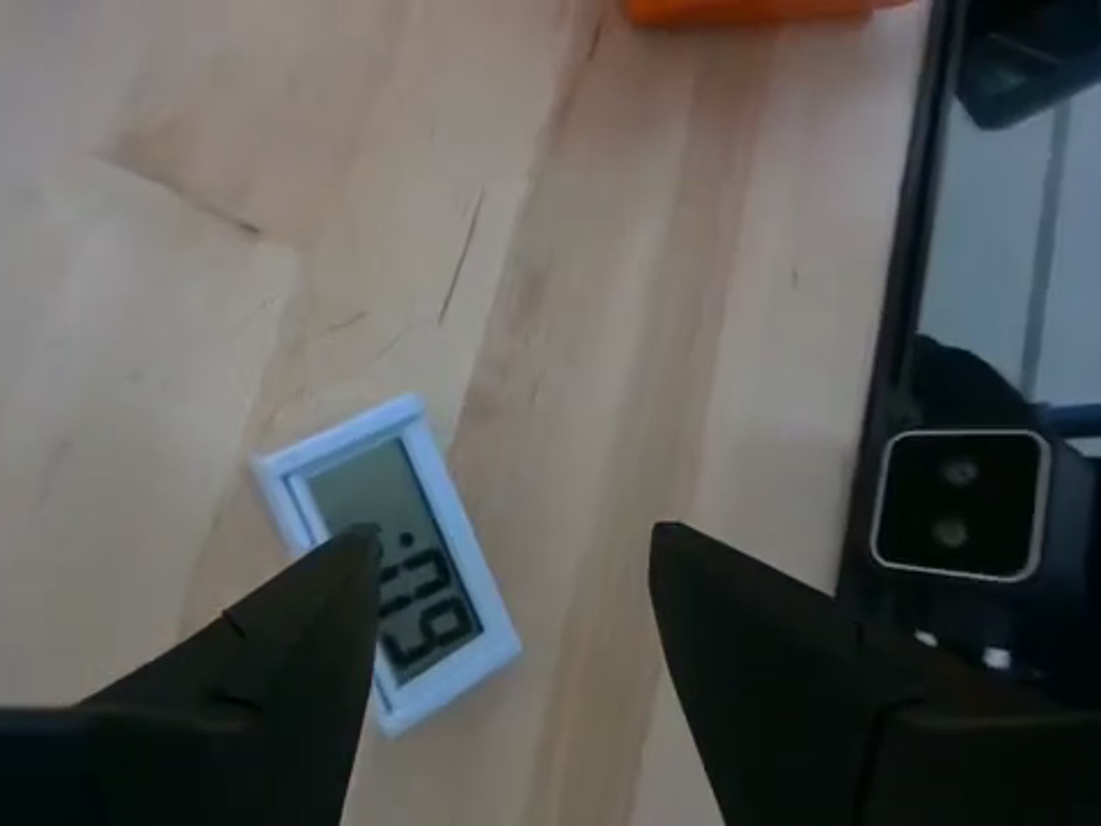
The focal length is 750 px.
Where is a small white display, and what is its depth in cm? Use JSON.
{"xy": [358, 478], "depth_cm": 15.2}
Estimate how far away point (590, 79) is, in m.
0.204
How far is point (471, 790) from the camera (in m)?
0.173
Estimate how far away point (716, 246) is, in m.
0.221
